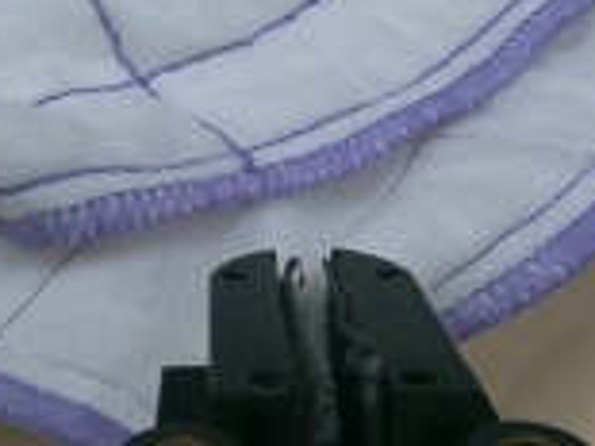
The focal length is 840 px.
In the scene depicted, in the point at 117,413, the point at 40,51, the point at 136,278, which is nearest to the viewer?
the point at 117,413

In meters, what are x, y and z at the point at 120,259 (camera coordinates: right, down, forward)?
(-0.031, 0.006, 0.143)

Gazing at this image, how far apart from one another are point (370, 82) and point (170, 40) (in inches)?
1.69

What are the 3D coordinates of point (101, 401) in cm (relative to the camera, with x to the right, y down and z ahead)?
(-2.9, 2.6, 11.9)

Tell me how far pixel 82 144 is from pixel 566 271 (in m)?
0.085

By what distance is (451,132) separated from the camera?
6.74 inches

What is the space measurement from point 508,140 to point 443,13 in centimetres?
3.8

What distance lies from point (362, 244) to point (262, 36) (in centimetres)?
6.2

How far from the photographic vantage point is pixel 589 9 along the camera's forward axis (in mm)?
191

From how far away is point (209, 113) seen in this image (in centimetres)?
16.8

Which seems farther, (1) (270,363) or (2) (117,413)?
(2) (117,413)

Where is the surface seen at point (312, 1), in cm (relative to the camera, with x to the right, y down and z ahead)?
(0.3, -5.0, 19.1)

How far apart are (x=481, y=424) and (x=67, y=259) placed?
89 millimetres

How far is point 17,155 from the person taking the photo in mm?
135

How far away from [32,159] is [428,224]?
0.224 feet

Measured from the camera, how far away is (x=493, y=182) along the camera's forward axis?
6.18 inches

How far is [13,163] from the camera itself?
13.4 centimetres

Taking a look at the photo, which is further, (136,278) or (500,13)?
(500,13)

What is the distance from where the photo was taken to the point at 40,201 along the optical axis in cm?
13.6

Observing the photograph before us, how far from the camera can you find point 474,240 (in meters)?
0.143

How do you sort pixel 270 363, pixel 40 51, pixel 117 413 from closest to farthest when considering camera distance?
1. pixel 270 363
2. pixel 117 413
3. pixel 40 51

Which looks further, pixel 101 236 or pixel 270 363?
pixel 101 236

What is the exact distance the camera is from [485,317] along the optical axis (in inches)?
5.06
